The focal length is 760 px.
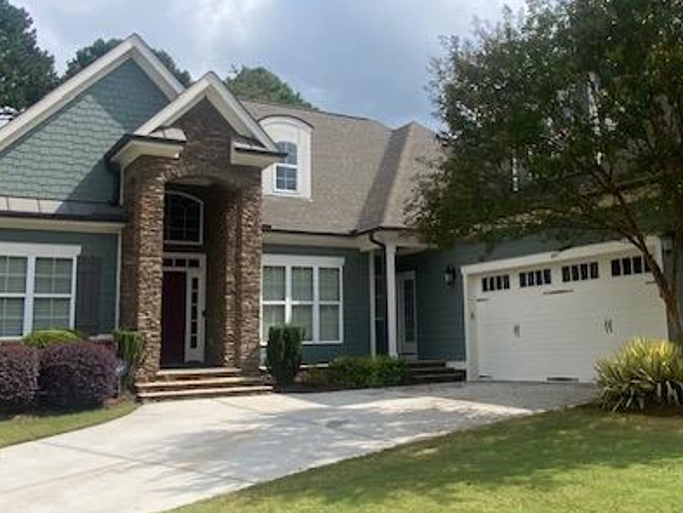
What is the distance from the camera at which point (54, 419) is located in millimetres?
12446

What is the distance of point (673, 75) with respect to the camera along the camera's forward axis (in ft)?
30.6

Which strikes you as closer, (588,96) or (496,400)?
(588,96)

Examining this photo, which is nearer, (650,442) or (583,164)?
(650,442)

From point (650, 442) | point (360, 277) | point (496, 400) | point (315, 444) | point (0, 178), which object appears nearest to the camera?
point (650, 442)

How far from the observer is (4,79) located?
39.9 meters

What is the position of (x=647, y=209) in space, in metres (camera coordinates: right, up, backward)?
(4.77, 0.73, -11.41)

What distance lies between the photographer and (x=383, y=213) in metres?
18.9

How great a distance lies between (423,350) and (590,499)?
562 inches

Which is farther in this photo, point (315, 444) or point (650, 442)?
point (315, 444)

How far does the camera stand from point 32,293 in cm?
1607

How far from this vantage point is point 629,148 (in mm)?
10523

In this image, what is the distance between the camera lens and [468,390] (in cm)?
1514

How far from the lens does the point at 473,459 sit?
25.3 feet

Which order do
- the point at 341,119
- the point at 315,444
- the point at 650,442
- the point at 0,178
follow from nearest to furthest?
the point at 650,442
the point at 315,444
the point at 0,178
the point at 341,119

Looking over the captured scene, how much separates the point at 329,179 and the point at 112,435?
10.9 meters

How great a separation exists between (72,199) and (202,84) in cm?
368

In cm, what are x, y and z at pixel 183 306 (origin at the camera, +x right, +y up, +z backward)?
(-369, -118, -1851)

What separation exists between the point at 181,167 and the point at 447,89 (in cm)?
695

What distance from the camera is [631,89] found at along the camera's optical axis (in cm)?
962

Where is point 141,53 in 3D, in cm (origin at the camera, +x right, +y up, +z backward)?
(-450, 463, -1779)

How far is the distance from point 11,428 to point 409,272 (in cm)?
1132

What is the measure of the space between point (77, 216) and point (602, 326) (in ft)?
35.9
